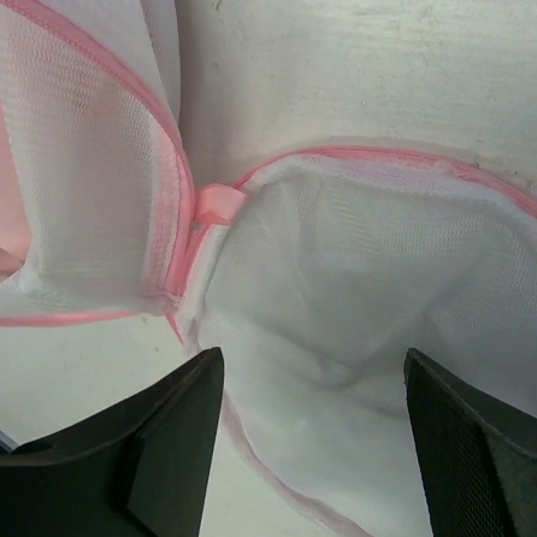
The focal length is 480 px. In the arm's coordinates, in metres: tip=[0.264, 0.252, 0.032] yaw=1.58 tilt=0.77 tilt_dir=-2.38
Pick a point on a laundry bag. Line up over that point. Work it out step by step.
Laundry bag: at (344, 258)
Spot straight below the gripper: (352, 319)
Offset right in the image ≈ -0.004 m
Offset up in the image ≈ 0.022 m
Image right, in the arm's axes = (cos(yaw), sin(yaw)) = (cos(1.58), sin(1.58)) = (-0.009, 1.000)
Image up, in the arm's axes = (-sin(yaw), cos(yaw)) = (-1.000, -0.009)
Move = offset right × image right + offset up × image up = -0.004 × (-0.009, 1.000) + 0.022 × (-1.000, -0.009) = (-0.022, -0.004) m
Target = tip + move = (0.264, 0.252) + (-0.022, -0.004) = (0.242, 0.248) m
Length of the move = √((-0.022)² + (-0.004)²) = 0.022 m
Lined up before the move (within 0.02 m)? 0.022 ≥ 0.02, so no
